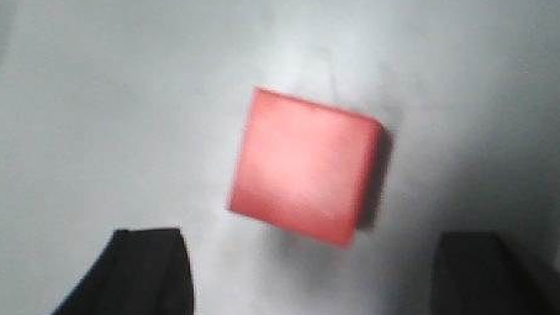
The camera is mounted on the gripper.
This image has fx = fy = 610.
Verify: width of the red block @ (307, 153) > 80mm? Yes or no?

No

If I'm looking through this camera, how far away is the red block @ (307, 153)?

About 0.160m

